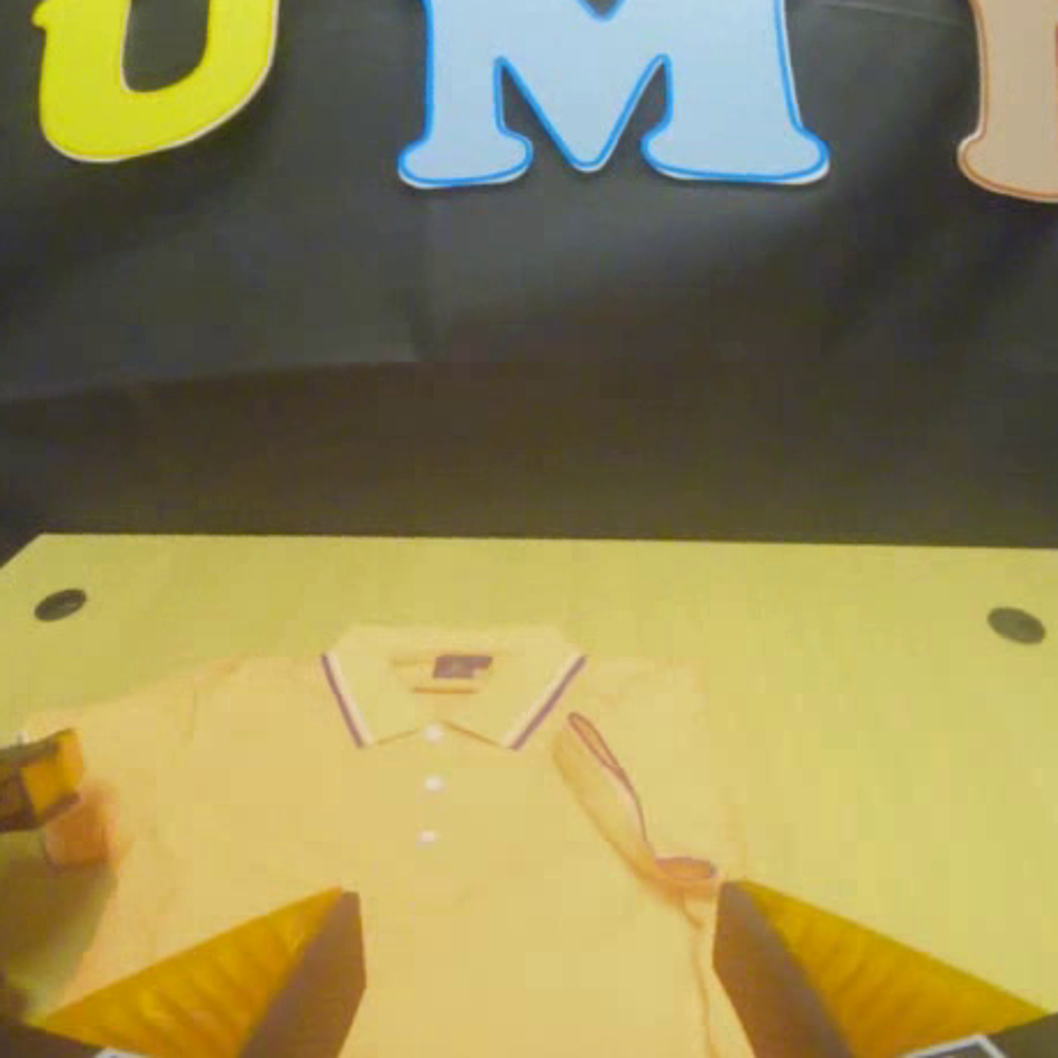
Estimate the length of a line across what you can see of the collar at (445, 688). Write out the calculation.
True span ≈ 15.5 cm
Edges: (330, 688), (565, 688)
Span in the image = 565 − 330 = 235 px
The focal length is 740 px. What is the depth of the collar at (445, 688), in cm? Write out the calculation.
Depth = focal length × true span ÷ span in the image = 740 × 15.5 ÷ 235 = 48.8 cm
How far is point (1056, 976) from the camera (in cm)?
24.7
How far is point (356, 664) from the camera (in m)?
0.488
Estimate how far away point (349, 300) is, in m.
0.574
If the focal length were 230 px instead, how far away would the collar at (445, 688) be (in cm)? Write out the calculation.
Depth = focal length × true span ÷ span in the image = 230 × 15.5 ÷ 235 = 15.2 cm
